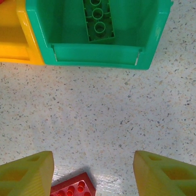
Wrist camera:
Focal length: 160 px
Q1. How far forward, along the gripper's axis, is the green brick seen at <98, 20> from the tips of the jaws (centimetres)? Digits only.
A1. 14.0

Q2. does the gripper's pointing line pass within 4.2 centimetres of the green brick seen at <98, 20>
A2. No

